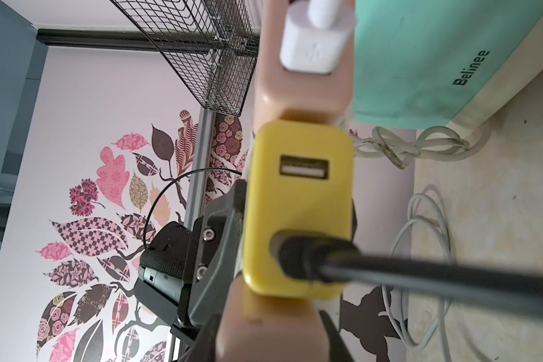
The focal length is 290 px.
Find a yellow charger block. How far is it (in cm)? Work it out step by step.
Position in the image: (300, 186)
Edges: (246, 205), (351, 214)
Size in the image = sqrt((351 - 246)^2 + (214 - 205)^2) = 105 px
True size ≈ 2.7 cm
Depth = focal length * true size / size in the image = 290 * 2.7 / 105 = 7.5 cm
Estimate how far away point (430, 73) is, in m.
0.273
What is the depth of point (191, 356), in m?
0.074
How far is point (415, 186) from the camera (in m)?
0.526
